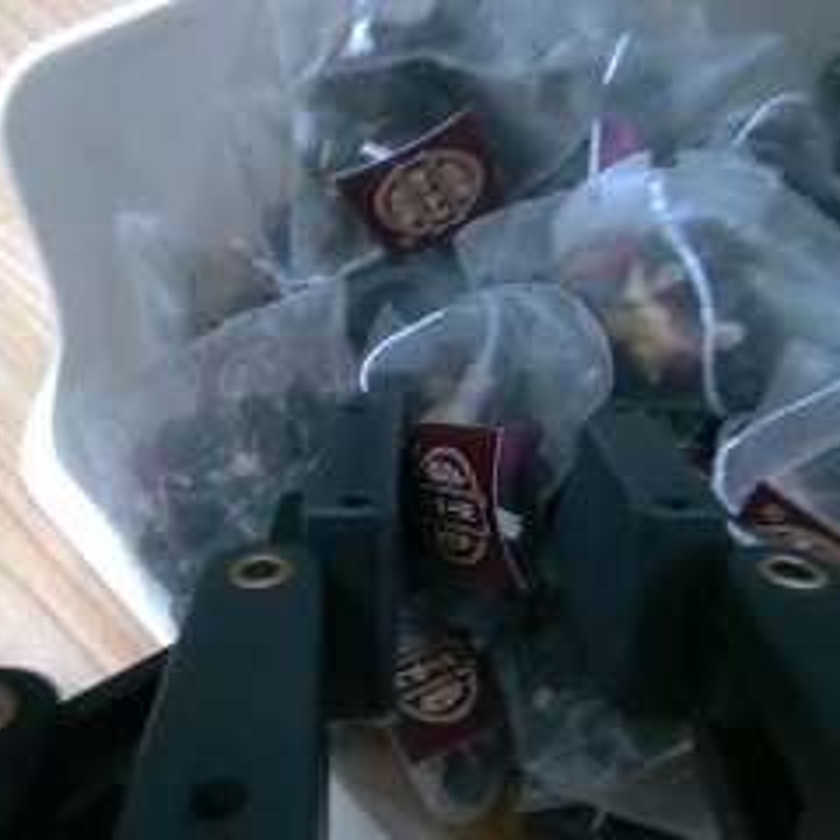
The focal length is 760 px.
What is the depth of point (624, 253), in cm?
10.9
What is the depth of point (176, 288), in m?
0.121
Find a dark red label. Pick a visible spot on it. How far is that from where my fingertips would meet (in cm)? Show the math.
Where the fingertips would meet: pixel (465, 463), depth ~ 11.2 cm
Dark red label: pixel (425, 190), depth ~ 10.4 cm
Ahead = object depth - fingertip depth = 10.4 - 11.2 = -0.8 cm
Right of the fingertips ~ -0.6 cm
Down from the fingertips ~ -3.8 cm
Straight-line distance = sqrt(ahead**2 + right**2 + down**2) = sqrt((-0.8)**2 + (-0.6)**2 + (-3.8)**2) = 3.9 cm
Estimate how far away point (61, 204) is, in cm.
10.8
